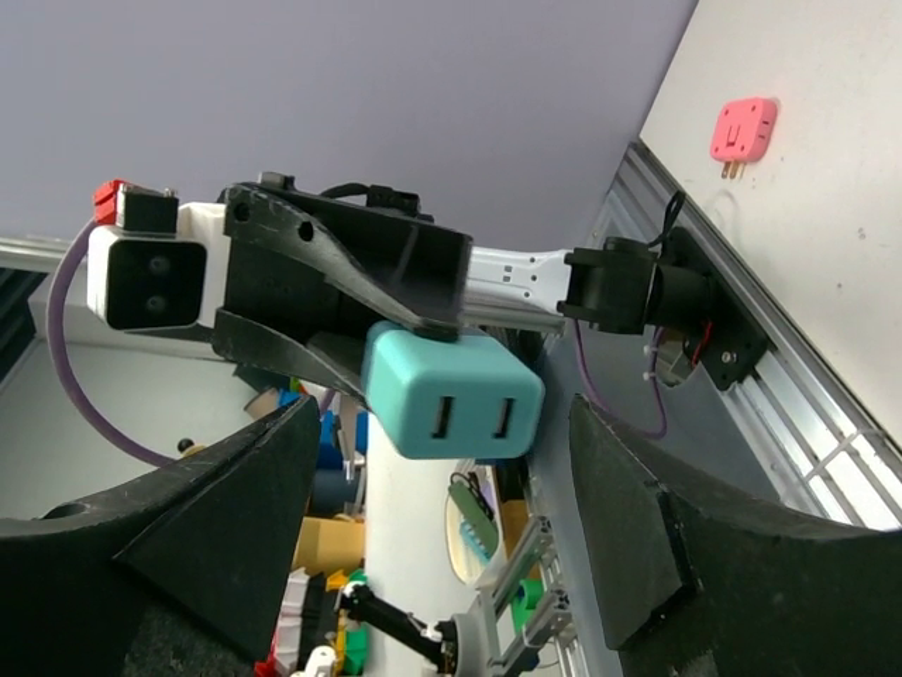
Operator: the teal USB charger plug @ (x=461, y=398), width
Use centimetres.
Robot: about 3.3 cm
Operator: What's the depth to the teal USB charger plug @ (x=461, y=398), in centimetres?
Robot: about 14.0 cm
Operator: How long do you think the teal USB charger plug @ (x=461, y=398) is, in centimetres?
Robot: about 5.4 cm
